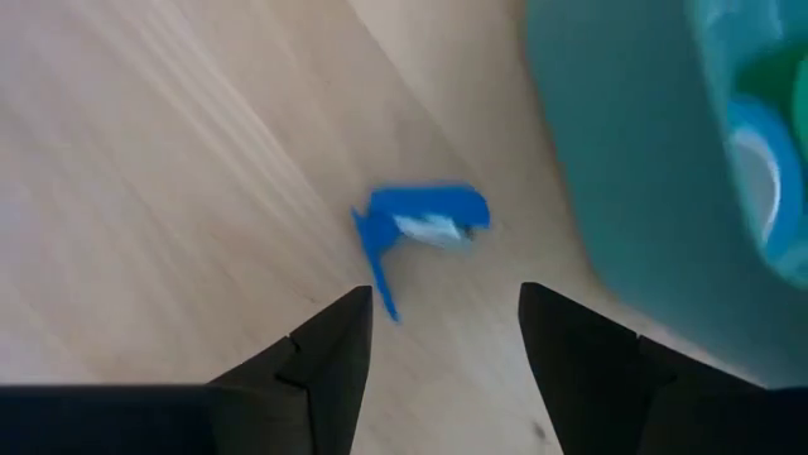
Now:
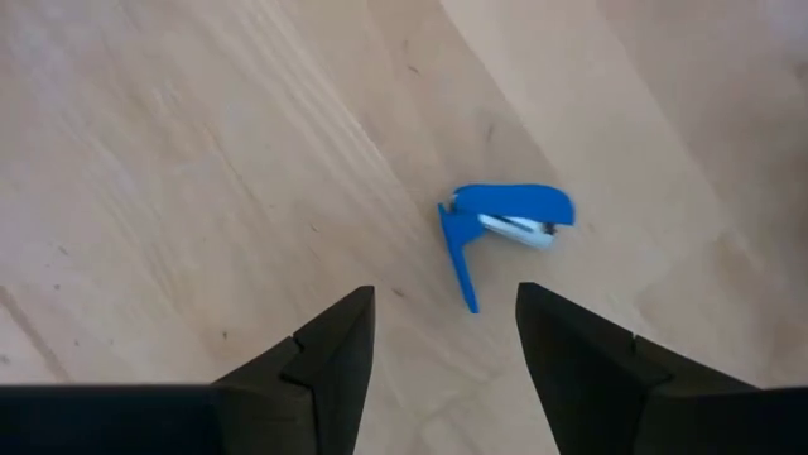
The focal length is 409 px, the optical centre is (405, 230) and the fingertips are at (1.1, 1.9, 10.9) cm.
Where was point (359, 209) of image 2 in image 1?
[268, 216]
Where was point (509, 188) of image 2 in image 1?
[425, 188]
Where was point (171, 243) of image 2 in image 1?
[51, 264]
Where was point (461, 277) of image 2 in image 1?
[381, 285]
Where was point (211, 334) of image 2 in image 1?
[101, 361]
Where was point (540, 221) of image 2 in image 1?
[458, 223]
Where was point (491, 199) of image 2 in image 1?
[408, 199]
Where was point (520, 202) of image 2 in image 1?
[437, 202]
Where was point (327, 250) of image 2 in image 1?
[236, 262]
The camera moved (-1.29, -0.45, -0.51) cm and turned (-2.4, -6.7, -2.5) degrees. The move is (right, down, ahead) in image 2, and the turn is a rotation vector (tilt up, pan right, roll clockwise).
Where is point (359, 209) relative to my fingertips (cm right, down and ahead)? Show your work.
Same point in image 1: (268, 216)
Lens distortion: small
With the camera's turn undone = (268, 216) rotated by (2.4, 6.7, 2.5) degrees = (320, 195)
Disparity in x = 320 - 359 = -39 px
Pixels from centre = 320 - 405 = -85 px
Depth = (focal length * move right - pixels from centre * move ahead) / disparity = (409 * (-1.29) - (-85) * (-0.51)) / (-39) = (-527.61 - 43.35) / (-39) = -570.96 / (-39) = 14.6 cm
Right of the camera = (x - centre x) * depth / focal length = (359 - 405) * 14.6 / 409 = -1.6 cm
Down from the camera = (y - centre y) * depth / focal length = (209 - 230) * 14.6 / 409 = -0.7 cm
Offset = (right, down, depth) - fingertips = (-1.6, -0.7, 14.6) - (1.1, 1.9, 10.9) = (-2.7, -2.6, 3.7) cm
Would closing now pinch that exact spot? no
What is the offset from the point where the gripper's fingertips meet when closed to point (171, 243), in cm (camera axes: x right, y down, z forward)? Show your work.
Same point in image 1: (51, 264)
Lens distortion: small
With the camera's turn undone = (51, 264) rotated by (2.4, 6.7, 2.5) degrees = (127, 231)
Disparity in x = 127 - 171 = -44 px
Pixels from centre = 127 - 405 = -278 px
Depth = (focal length * move right - pixels from centre * move ahead) / disparity = (409 * (-1.29) - (-278) * (-0.51)) / (-44) = (-527.61 - 141.78) / (-44) = -669.39 / (-44) = 15.2 cm
Right of the camera = (x - centre x) * depth / focal length = (171 - 405) * 15.2 / 409 = -8.7 cm
Down from the camera = (y - centre y) * depth / focal length = (243 - 230) * 15.2 / 409 = 0.5 cm
Offset = (right, down, depth) - fingertips = (-8.7, 0.5, 15.2) - (1.1, 1.9, 10.9) = (-9.8, -1.4, 4.3) cm
Would closing now pinch that exact spot? no
